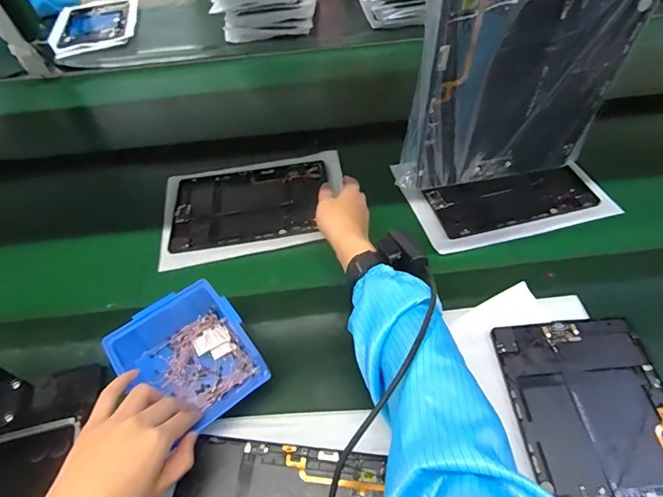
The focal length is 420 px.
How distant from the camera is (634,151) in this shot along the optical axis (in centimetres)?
90.2

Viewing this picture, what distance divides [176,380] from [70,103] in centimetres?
69.4

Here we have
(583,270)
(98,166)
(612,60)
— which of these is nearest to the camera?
(612,60)

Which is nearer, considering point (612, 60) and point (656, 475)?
point (612, 60)

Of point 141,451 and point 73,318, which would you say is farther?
point 73,318

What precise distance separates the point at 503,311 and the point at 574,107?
0.769ft

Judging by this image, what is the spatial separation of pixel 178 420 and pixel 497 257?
42.5 centimetres

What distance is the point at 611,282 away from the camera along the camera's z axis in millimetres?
527

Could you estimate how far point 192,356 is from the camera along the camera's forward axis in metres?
0.483

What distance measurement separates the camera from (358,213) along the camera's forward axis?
536 mm

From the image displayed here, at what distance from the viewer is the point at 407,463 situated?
274mm

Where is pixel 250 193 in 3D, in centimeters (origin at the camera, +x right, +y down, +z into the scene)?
(-12.6, -8.6, 66.3)

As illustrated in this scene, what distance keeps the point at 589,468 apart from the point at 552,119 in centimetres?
32.5

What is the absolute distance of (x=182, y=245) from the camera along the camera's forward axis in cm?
59.6

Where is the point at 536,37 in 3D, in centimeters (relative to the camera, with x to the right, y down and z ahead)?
(14.7, -15.2, 30.4)

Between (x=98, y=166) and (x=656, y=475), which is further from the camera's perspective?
(x=98, y=166)

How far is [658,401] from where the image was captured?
0.424 m

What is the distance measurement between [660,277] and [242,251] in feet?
1.786

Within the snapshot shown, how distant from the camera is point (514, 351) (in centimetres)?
46.7

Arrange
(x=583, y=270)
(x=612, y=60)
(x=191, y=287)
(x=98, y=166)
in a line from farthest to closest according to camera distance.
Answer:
(x=98, y=166) > (x=583, y=270) > (x=191, y=287) > (x=612, y=60)

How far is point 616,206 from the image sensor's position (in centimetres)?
60.6

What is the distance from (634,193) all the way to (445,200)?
276mm

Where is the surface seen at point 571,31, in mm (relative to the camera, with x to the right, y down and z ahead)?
(172, -155, 303)
